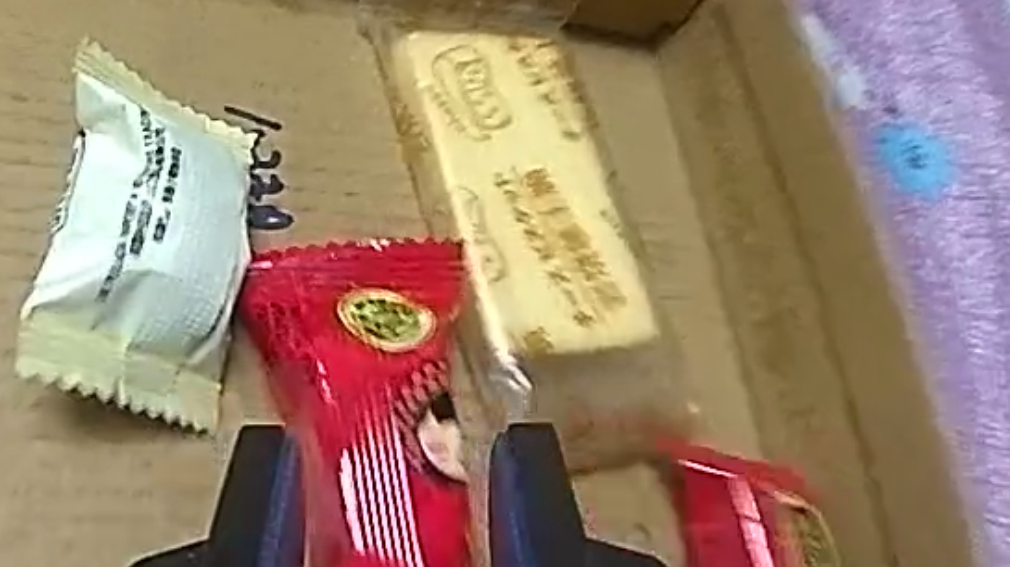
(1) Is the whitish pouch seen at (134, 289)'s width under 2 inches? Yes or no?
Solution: yes
